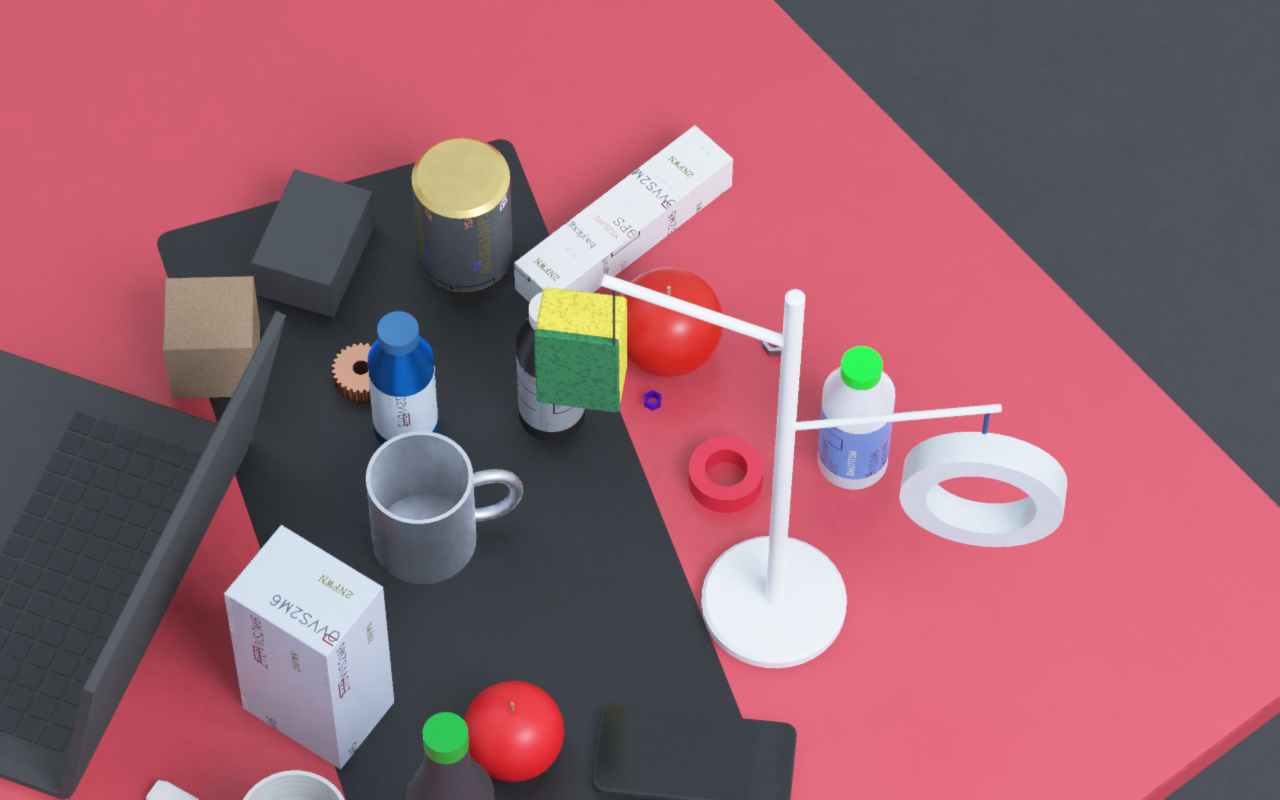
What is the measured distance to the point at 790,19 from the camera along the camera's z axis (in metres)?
3.338

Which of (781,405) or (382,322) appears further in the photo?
(382,322)

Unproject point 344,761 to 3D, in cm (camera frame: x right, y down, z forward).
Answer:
(-21.3, 26.0, 298.6)

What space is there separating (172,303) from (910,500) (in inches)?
24.02

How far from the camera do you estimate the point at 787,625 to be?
3.036 meters

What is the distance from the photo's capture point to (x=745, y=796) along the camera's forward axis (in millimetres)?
2970

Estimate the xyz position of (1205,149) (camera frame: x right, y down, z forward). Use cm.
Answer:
(59.6, -26.4, 437.6)

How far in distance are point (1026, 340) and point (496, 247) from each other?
1.351 feet

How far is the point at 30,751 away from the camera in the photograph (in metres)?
2.981

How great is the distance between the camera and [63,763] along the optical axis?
2.976m

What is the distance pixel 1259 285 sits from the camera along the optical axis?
4288mm

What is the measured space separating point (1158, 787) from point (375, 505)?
23.59 inches

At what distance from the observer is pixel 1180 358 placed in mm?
4241

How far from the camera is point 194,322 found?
3101 mm

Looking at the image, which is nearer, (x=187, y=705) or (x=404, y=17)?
(x=187, y=705)

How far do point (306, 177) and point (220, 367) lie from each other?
18.0cm

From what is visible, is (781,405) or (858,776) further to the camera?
(858,776)
